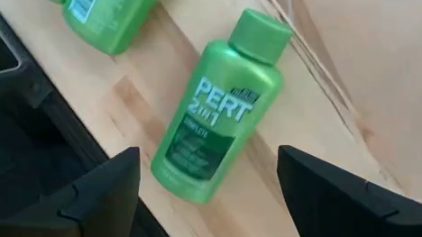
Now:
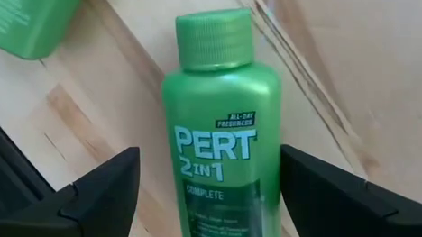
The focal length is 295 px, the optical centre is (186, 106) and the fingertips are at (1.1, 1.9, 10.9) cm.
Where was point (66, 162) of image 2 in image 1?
[123, 137]
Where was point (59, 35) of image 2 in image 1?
[132, 38]
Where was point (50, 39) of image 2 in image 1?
[127, 40]
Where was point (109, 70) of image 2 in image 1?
[165, 64]
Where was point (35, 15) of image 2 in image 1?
[121, 23]
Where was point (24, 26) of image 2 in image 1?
[113, 30]
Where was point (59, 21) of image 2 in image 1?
[135, 27]
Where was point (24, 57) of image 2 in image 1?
[108, 53]
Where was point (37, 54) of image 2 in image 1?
[117, 51]
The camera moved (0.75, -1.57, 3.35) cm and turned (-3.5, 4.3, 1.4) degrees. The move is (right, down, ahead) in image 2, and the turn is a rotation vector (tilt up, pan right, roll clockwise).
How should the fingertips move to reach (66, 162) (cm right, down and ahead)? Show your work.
Match in image 1: (123, 137)
Lens distortion: small
With the camera's turn undone = (123, 137) rotated by (3.5, -4.3, -1.4) degrees = (100, 121)
Disparity in y = 121 - 162 = -41 px
Pixels from centre = 121 - 106 = 15 px
Depth = (focal length * move down - pixels from centre * move ahead) / disparity = (295 * (-1.57) - 15 * 3.35) / (-41) = (-463.15 - 50.25) / (-41) = -513.4 / (-41) = 12.5 cm
Right of the camera = (x - centre x) * depth / focal length = (66 - 186) * 12.5 / 295 = -5.1 cm
Down from the camera = (y - centre y) * depth / focal length = (162 - 106) * 12.5 / 295 = 2.4 cm
From the fingertips = (right, down, depth) - fingertips = (-5.1, 2.4, 12.5) - (1.1, 1.9, 10.9) = (-6.2, 0.5, 1.6) cm
Would closing now pinch that exact spot? no
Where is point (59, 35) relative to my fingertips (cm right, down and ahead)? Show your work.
Match in image 1: (132, 38)
Lens distortion: small
With the camera's turn undone = (132, 38) rotated by (3.5, -4.3, -1.4) degrees = (106, 19)
Disparity in x = 106 - 59 = 47 px
Pixels from centre = 106 - 186 = -80 px
Depth = (focal length * move right - pixels from centre * move ahead) / disparity = (295 * 0.75 - (-80) * 3.35) / 47 = (221.25 - (-268)) / 47 = 489.25 / 47 = 10.4 cm
Right of the camera = (x - centre x) * depth / focal length = (59 - 186) * 10.4 / 295 = -4.5 cm
Down from the camera = (y - centre y) * depth / focal length = (35 - 106) * 10.4 / 295 = -2.5 cm
From the fingertips = (right, down, depth) - fingertips = (-4.5, -2.5, 10.4) - (1.1, 1.9, 10.9) = (-5.6, -4.4, -0.5) cm
Would closing now pinch that exact spot? no
